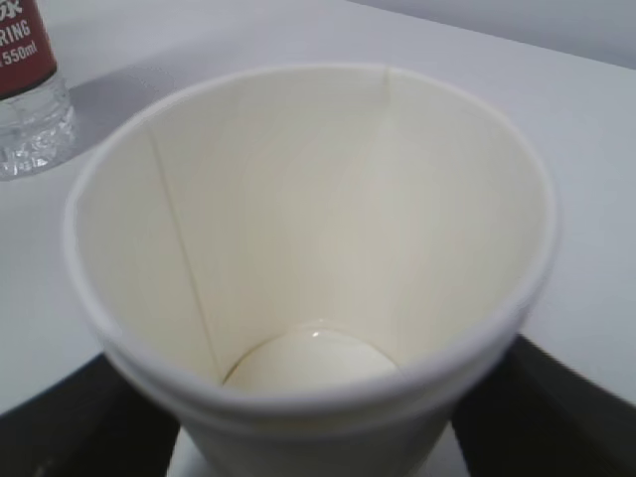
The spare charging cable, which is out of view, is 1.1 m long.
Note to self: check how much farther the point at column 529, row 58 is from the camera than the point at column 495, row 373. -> About 24.0cm.
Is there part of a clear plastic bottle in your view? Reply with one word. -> Yes
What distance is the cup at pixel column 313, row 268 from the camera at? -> Approximately 12.8cm.
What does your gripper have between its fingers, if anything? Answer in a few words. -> A cream-coloured paper cup.
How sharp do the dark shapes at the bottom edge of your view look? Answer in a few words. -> Blurry and out of focus.
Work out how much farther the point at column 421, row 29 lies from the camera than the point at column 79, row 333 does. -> by 21.6cm
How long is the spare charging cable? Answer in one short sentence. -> The spare charging cable is 1.1 m long.
